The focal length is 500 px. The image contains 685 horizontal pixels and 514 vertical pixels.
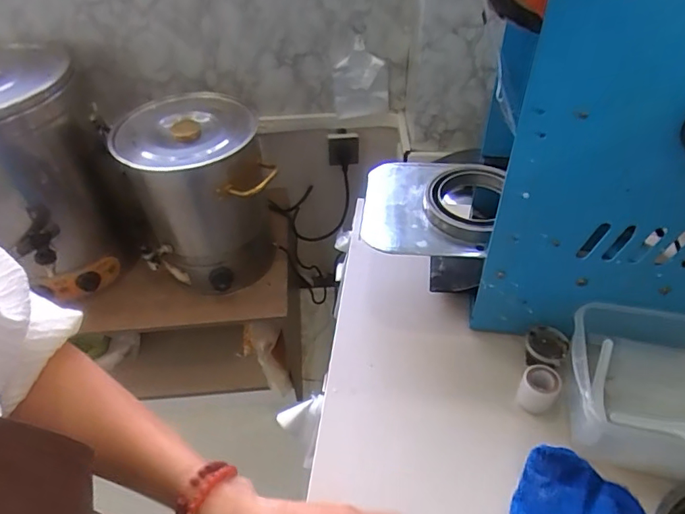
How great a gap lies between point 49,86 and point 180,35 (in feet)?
1.182

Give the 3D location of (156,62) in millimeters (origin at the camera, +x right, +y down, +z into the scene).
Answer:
(-488, -508, 1306)

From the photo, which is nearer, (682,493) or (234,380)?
(682,493)

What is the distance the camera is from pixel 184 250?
117.4 cm

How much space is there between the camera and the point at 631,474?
49.1cm

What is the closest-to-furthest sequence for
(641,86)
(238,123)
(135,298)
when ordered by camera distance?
1. (641,86)
2. (238,123)
3. (135,298)

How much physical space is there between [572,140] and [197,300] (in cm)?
104.0

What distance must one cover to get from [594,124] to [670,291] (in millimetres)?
235

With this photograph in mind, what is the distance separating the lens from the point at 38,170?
3.696 ft

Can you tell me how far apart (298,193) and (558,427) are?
3.755 ft

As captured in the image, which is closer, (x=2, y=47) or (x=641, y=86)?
(x=641, y=86)

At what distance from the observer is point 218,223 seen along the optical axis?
112.4cm

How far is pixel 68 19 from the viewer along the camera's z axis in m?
1.175

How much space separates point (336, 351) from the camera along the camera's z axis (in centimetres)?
63.9

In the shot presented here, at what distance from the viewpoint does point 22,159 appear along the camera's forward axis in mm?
1098

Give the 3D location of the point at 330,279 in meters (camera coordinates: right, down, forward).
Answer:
(-0.044, 0.080, 1.797)

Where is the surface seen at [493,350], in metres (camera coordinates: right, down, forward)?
(0.182, 0.112, 0.599)

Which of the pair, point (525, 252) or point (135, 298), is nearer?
point (525, 252)

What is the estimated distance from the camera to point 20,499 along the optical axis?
0.184 meters

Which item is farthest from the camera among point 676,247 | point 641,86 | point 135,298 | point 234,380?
point 234,380

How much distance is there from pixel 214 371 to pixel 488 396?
1123 millimetres

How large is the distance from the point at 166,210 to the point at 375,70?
0.635m

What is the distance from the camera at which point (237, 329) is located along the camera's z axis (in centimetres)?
156.4
